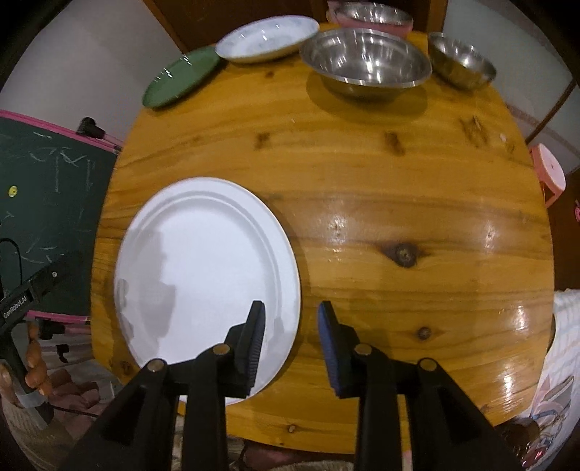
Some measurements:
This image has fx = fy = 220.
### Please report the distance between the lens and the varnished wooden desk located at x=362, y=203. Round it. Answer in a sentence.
I'd estimate 7 inches.

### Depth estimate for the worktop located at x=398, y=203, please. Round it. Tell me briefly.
Depth: 7 inches.

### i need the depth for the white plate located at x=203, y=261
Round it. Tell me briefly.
Close to 8 inches.

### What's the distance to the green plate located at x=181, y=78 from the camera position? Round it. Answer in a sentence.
It's 11 inches away.

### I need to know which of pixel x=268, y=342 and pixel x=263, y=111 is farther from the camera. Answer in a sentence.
Pixel x=263, y=111 is farther.

